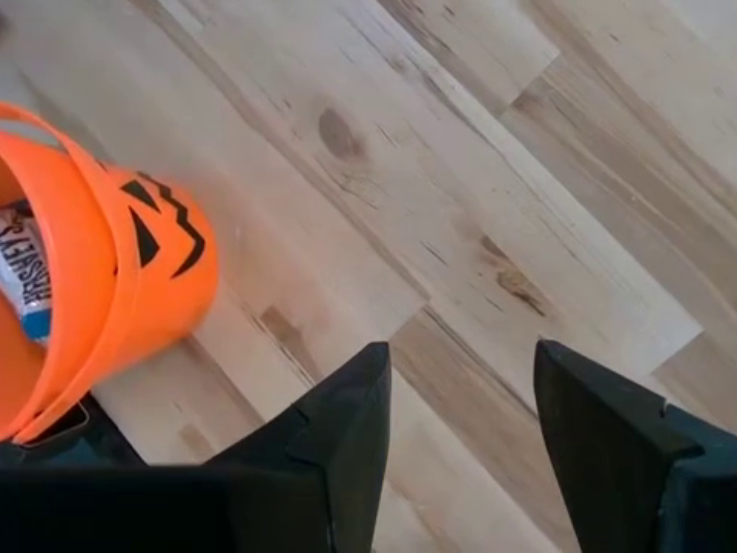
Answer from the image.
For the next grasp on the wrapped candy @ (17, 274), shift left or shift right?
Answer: Left
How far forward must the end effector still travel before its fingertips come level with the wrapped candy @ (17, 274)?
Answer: 14.7 centimeters
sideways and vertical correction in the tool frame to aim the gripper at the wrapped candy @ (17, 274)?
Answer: Left: 22.4 centimeters, down: 3.4 centimeters
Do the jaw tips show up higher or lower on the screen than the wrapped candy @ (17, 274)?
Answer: Lower
